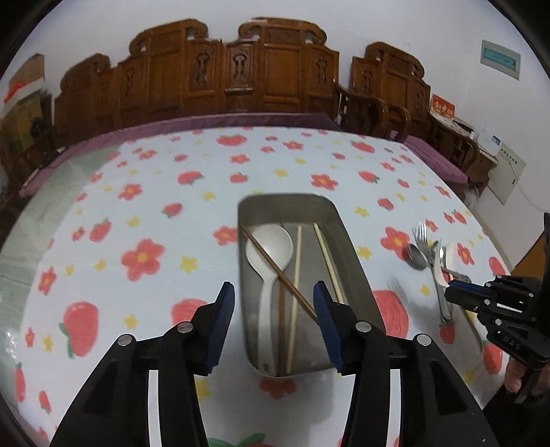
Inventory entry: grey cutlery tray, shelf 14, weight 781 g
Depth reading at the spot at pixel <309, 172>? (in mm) around 418 millimeters
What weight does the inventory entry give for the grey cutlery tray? 781 g
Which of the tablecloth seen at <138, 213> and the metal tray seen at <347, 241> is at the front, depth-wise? the metal tray
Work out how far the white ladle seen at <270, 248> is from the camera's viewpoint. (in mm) around 249 millimeters
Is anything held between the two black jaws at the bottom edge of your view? No, those jaws are open with nothing held between them.
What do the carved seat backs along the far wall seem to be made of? Brown wood
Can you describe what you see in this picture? A black two-jawed gripper is over a table with a floral cloth, where a grey tray holds a white ladle and some thin sticks, with metal cutlery and another black gripper to the right and carved wooden seating behind.
